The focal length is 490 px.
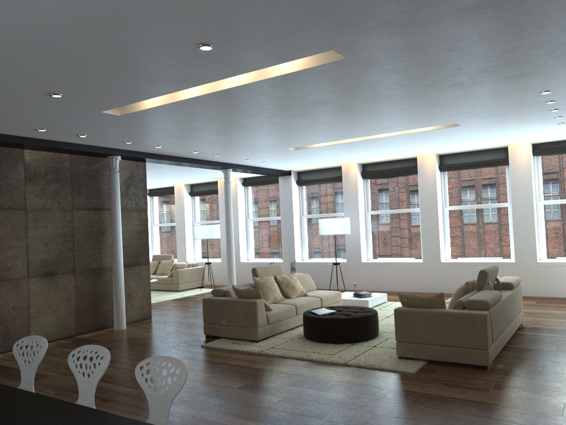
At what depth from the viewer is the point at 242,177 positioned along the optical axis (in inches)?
532

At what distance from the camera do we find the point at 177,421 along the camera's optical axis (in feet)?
13.4

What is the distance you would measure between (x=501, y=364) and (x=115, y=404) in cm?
395

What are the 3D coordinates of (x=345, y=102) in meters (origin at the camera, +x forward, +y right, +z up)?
(5.73, 0.73, 1.28)

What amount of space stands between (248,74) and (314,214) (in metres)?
8.02

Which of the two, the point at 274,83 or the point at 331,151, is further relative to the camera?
the point at 331,151

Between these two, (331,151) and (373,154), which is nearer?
(331,151)

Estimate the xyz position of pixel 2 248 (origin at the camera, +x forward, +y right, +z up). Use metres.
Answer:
(6.90, -3.95, -0.51)

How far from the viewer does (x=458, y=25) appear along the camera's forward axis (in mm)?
3596

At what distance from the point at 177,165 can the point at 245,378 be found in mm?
5510

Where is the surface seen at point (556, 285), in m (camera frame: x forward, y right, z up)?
(9.28, 5.18, -1.38)

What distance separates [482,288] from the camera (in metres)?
6.03

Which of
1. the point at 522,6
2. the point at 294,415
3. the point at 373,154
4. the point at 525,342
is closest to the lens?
the point at 522,6

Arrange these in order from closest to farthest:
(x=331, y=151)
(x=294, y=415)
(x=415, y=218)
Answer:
(x=294, y=415) → (x=331, y=151) → (x=415, y=218)

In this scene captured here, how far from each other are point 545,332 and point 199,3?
6.13 meters

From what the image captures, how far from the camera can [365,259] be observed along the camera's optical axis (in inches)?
459

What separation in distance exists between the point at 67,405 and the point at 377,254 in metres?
9.75

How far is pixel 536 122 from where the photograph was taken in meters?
7.51

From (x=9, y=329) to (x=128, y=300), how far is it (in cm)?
208

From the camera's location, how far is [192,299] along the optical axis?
11.3m

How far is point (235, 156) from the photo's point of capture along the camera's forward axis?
956cm

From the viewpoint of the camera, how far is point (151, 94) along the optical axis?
5.02 m

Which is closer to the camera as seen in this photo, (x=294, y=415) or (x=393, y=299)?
(x=294, y=415)
